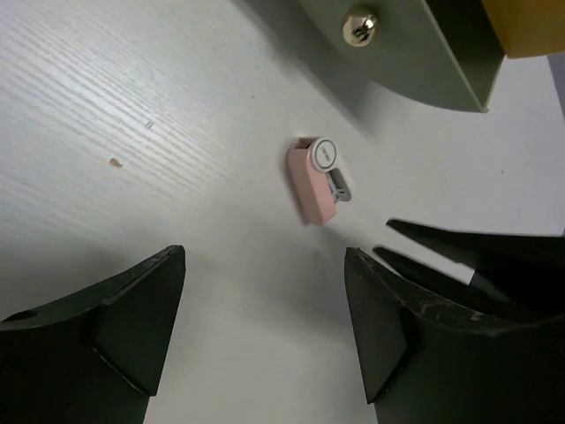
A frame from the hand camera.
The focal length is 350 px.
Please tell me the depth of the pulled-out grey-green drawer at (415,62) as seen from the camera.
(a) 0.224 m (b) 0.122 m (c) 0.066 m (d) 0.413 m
(a)
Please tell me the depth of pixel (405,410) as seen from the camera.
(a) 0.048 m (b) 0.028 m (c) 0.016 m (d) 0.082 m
(d)
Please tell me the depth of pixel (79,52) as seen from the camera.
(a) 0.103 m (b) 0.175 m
(b)
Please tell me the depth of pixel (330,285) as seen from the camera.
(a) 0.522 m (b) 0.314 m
(b)
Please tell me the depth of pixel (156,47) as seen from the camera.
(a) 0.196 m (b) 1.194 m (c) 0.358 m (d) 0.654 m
(a)
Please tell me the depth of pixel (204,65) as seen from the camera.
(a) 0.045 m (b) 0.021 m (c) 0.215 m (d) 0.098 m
(c)
